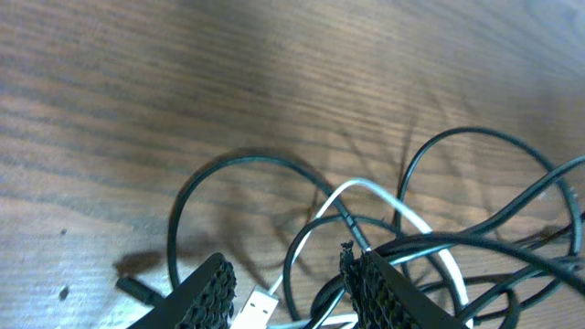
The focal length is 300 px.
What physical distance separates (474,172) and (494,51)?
132 millimetres

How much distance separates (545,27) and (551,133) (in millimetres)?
128

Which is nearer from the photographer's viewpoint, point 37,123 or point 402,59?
point 37,123

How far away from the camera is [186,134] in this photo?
0.17 meters

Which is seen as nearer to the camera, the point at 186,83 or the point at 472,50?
the point at 186,83

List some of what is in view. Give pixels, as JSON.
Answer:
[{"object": "white plug", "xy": [256, 306]}, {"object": "white cord", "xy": [361, 184]}]

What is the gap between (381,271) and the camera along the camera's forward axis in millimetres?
78

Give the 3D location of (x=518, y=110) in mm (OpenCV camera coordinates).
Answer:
(243, -60, 319)

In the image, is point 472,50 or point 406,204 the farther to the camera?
point 472,50

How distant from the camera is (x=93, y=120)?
0.15 m

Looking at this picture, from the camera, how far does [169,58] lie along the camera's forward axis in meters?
0.17

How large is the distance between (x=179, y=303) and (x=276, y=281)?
0.453ft

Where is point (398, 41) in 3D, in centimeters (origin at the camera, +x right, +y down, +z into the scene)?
(8.8, -10.5, 25.0)

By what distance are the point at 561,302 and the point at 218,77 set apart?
1.411ft

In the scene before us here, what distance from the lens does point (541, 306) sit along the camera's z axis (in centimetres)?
31.5

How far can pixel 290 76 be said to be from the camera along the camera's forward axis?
205mm

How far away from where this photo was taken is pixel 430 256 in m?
0.25

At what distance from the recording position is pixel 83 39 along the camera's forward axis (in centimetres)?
15.5
